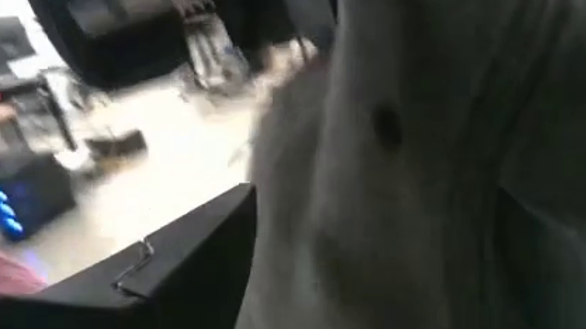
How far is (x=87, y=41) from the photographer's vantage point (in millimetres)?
171

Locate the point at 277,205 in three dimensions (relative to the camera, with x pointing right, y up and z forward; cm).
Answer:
(-0.3, -1.0, 11.3)

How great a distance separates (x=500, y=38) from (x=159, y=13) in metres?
0.129

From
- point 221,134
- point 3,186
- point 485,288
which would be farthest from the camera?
point 221,134

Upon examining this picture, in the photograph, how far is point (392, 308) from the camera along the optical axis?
0.318 ft

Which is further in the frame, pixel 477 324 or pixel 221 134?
pixel 221 134

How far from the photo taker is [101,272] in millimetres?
69

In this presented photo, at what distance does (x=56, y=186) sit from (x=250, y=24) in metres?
3.582

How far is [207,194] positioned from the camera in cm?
318.0

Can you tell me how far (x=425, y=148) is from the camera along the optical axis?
0.093 m

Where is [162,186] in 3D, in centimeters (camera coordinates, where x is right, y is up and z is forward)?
(-94.9, -15.4, 349.5)

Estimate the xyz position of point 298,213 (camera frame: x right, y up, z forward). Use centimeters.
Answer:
(0.2, -1.1, 10.9)

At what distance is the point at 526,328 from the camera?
0.285 ft

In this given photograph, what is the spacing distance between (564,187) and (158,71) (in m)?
0.152

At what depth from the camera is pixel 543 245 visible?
0.083 m

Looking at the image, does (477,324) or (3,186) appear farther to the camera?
(3,186)

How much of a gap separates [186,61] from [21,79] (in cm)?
407.0

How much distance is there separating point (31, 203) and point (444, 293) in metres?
3.583

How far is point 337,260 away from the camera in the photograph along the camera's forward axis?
10.1 cm

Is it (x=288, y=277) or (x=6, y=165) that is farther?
(x=6, y=165)

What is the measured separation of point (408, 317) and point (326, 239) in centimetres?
2.4

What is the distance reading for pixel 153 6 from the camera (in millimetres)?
173

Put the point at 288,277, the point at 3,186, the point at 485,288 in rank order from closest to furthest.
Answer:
the point at 485,288, the point at 288,277, the point at 3,186
